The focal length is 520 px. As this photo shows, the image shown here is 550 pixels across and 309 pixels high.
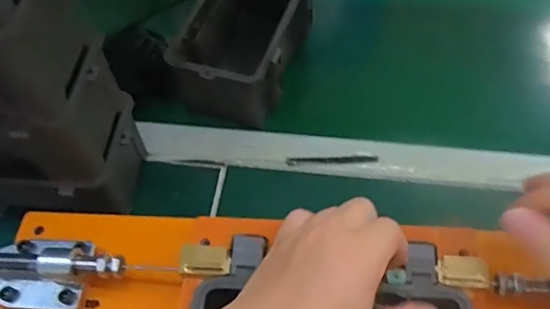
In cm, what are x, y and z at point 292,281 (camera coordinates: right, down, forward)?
(0.9, 6.5, 26.5)

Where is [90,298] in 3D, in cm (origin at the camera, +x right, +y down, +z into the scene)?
(-12.6, 9.9, 36.5)

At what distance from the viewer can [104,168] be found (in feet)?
1.40

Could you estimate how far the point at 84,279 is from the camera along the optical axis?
0.36 m

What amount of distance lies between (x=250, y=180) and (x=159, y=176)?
0.305ft

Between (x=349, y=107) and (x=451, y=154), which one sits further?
(x=349, y=107)

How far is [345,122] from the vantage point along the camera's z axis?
3.201ft

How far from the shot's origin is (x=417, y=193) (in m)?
0.49

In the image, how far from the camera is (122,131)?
453 mm

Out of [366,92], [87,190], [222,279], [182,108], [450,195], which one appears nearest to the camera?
[222,279]

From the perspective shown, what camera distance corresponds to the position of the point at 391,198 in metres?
0.50

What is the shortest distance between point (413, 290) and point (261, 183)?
221 millimetres

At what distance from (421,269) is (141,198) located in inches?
11.64

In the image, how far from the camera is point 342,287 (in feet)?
0.85

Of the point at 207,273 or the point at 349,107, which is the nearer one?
the point at 207,273

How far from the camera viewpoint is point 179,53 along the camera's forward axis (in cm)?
51.5

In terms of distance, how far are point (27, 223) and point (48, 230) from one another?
17 millimetres

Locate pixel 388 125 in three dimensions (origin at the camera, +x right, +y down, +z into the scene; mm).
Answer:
(206, -52, 940)

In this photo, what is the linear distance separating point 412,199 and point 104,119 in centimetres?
28.4

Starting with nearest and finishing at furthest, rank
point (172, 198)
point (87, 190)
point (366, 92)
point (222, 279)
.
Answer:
point (222, 279), point (87, 190), point (172, 198), point (366, 92)

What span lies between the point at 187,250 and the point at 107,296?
68 millimetres

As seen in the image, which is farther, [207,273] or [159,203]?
[159,203]

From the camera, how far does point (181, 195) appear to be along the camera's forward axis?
541mm
